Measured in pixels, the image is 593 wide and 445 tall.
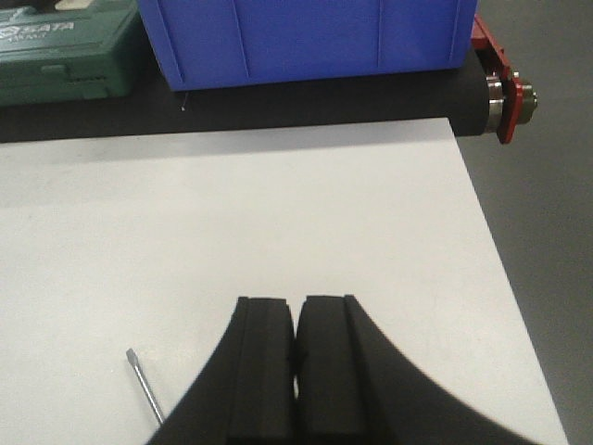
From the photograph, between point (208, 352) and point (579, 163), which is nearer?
point (208, 352)

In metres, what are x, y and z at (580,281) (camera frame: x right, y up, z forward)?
(0.778, -0.203, 1.276)

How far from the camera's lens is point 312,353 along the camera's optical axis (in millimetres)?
92

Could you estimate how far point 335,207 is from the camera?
54.4 cm

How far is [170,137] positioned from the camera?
69.8 centimetres

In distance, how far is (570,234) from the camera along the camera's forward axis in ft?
4.590

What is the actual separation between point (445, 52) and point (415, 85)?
0.058 metres

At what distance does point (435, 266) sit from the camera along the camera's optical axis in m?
0.462

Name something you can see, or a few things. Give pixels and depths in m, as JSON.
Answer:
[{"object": "flat-tipped shaft", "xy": [144, 382], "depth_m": 0.398}]

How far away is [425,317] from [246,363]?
1.189 feet

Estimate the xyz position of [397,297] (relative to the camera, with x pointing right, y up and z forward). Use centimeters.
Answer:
(9.7, -8.5, 43.9)

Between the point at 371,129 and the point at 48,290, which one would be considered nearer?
the point at 48,290

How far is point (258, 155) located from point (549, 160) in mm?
1392

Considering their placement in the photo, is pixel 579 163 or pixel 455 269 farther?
pixel 579 163

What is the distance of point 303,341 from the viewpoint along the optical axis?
0.096m

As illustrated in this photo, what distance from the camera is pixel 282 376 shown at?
0.084 m

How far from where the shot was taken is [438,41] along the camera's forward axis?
0.640m

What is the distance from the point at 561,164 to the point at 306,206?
142.5 cm
